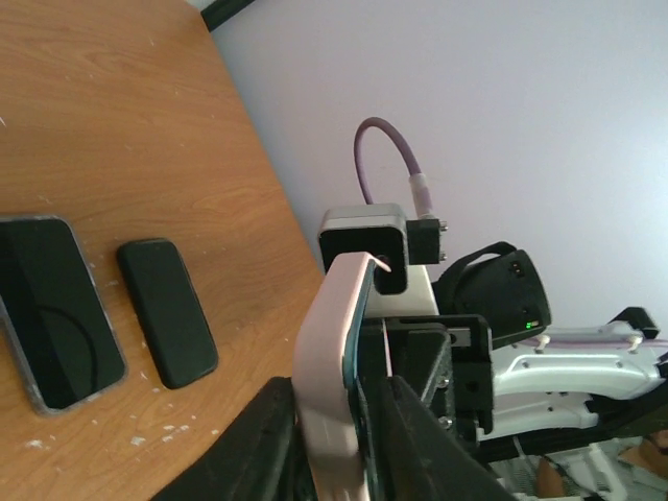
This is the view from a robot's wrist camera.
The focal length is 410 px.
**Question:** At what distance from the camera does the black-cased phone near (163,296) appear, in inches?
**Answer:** 16.2 inches

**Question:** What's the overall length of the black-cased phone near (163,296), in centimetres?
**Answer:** 15.1 centimetres

